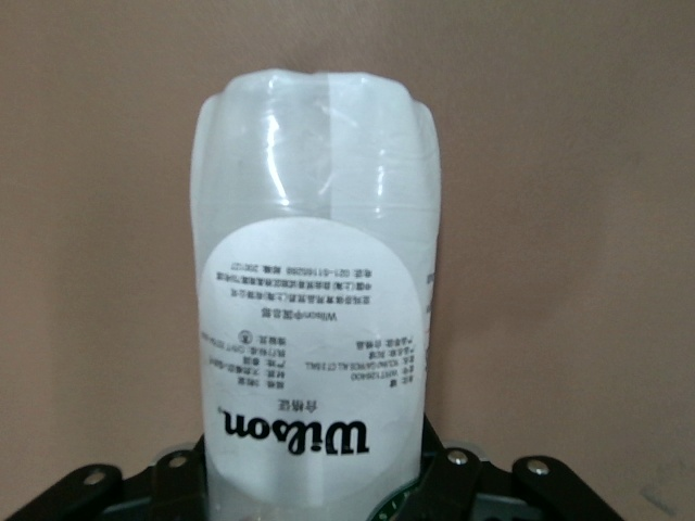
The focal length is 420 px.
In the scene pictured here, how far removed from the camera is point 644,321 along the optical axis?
0.563 ft

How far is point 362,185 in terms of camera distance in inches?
3.87

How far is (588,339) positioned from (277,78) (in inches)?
6.24

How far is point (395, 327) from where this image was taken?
0.102m

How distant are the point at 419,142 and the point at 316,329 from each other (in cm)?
5.3

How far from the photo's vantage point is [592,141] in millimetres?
161

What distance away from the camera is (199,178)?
11.0 centimetres

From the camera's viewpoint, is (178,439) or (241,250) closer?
(241,250)

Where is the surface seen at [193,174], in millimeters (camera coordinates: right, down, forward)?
(-42, -24, 113)

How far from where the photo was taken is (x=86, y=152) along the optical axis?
17.7 cm

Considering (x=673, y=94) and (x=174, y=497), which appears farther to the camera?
(x=673, y=94)

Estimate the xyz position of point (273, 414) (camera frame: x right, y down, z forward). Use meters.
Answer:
(-0.018, 0.036, 0.099)

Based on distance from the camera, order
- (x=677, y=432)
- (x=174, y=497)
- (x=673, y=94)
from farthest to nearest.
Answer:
(x=677, y=432) > (x=673, y=94) > (x=174, y=497)

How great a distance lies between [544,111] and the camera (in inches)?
6.41

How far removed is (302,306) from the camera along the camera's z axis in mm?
96

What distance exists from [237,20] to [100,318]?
0.464ft

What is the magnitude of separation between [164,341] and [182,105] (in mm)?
103

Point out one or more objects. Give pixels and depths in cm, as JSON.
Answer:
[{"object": "can", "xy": [315, 305], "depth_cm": 9.6}]
